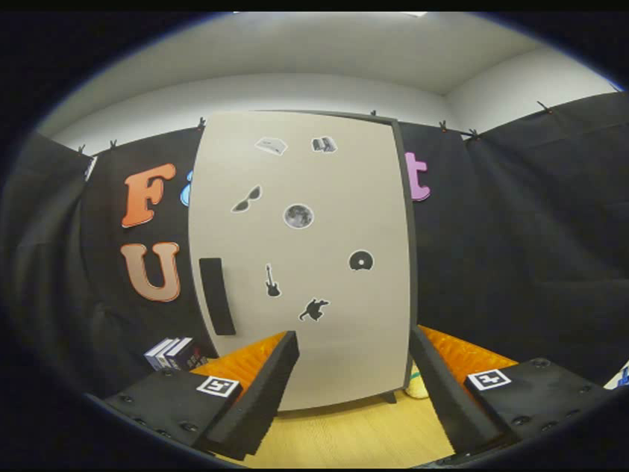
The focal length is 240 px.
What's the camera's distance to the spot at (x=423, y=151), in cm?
119.5 centimeters
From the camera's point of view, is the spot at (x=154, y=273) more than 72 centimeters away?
Yes
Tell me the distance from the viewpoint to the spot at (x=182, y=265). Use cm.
92.7 centimeters
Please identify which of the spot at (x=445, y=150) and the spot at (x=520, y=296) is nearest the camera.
The spot at (x=520, y=296)
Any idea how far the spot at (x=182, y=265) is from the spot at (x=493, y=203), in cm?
156.5 centimeters
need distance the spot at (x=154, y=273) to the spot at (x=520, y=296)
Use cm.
172.5 centimeters
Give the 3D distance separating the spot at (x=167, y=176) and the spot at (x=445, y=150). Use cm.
147.8 centimeters
